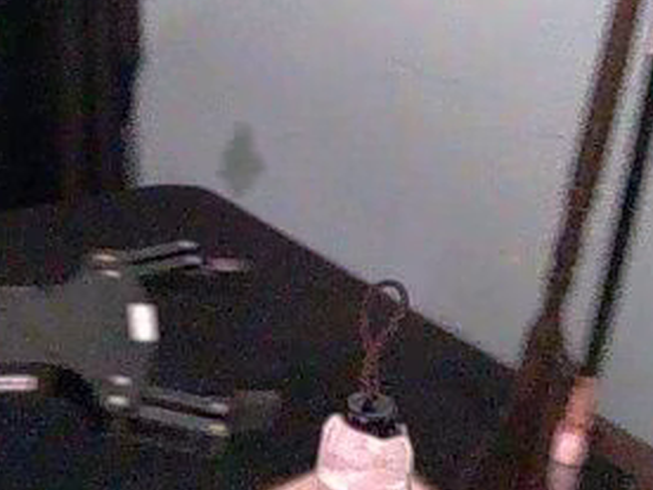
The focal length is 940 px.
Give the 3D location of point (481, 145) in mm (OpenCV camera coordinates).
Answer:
(107, -69, 649)

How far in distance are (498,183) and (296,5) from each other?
0.250 metres

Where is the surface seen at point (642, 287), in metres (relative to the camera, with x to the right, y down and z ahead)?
(0.192, 0.026, 0.570)

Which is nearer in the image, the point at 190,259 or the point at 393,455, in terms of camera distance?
the point at 393,455

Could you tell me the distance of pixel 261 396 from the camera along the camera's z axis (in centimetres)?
39.6

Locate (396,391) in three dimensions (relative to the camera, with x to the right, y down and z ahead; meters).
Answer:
(0.046, 0.098, 0.626)

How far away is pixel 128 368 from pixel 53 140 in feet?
2.217

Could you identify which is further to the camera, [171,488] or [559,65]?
[559,65]

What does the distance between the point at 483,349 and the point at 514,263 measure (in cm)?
7.4

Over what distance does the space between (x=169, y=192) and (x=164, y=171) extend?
9.9 centimetres

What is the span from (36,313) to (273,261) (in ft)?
1.336

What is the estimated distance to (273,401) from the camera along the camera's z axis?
1.302 feet

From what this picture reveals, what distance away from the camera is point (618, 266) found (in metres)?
0.377

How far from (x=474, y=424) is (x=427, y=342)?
103mm

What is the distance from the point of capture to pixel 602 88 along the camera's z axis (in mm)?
373

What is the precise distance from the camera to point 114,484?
1.683ft

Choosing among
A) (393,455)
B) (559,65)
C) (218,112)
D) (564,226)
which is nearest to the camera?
(393,455)

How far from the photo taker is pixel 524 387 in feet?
1.401

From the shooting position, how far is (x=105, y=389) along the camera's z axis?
0.379 meters

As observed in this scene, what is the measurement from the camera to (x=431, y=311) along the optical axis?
28.42 inches

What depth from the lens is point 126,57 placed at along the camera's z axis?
0.996 meters

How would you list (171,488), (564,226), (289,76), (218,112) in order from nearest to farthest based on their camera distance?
1. (564,226)
2. (171,488)
3. (289,76)
4. (218,112)

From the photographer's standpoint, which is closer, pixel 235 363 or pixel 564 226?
pixel 564 226
